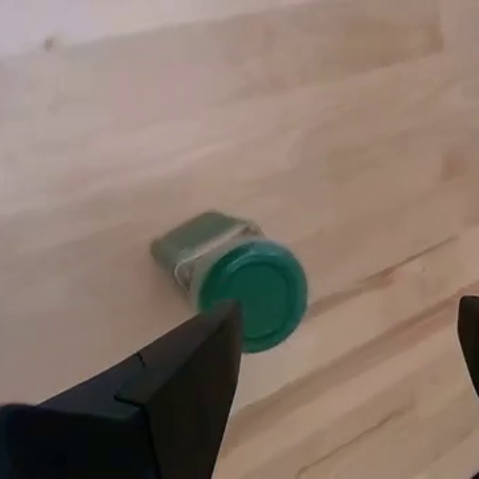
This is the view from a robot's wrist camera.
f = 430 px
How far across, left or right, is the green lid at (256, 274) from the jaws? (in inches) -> 1.1 inches left
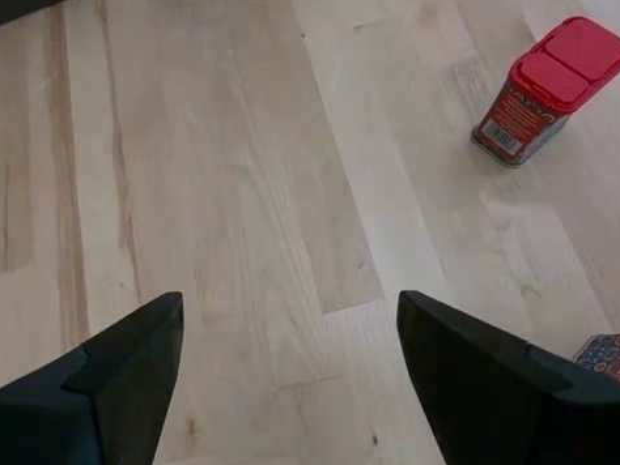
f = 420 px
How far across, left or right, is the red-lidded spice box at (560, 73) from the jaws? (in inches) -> 7.2 inches right
